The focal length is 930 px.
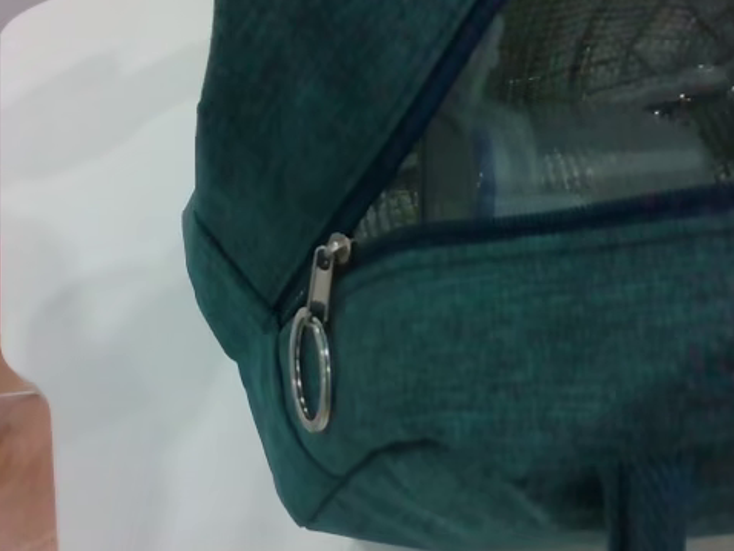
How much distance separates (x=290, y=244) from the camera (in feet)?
0.757

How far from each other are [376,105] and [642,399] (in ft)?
0.269

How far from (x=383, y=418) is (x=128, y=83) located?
470 millimetres

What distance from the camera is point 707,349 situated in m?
0.164

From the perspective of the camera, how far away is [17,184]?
0.570m

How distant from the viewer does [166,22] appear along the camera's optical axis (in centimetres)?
66.2

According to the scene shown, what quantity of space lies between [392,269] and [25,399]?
4.842ft

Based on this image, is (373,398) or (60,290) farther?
(60,290)

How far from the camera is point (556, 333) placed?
17.8 centimetres

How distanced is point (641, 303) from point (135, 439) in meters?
0.286

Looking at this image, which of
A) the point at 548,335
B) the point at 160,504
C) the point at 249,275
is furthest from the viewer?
the point at 160,504

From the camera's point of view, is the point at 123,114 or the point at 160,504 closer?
the point at 160,504

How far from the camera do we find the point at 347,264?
0.215 m

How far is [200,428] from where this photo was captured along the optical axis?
39.9 centimetres

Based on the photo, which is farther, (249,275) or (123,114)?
(123,114)

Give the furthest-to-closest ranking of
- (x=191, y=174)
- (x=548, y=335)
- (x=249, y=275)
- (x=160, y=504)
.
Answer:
(x=191, y=174), (x=160, y=504), (x=249, y=275), (x=548, y=335)

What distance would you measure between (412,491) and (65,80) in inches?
20.24

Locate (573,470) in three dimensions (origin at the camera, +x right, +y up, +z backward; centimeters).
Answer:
(4.0, -3.8, -17.7)

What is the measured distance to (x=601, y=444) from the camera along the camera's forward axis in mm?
172

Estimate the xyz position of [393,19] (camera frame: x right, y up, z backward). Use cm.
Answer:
(0.6, 5.2, -19.0)

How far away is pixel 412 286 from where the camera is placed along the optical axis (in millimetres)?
198

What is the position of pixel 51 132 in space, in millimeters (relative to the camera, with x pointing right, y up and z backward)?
(-198, 89, -601)

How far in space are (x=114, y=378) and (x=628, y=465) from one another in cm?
31.0
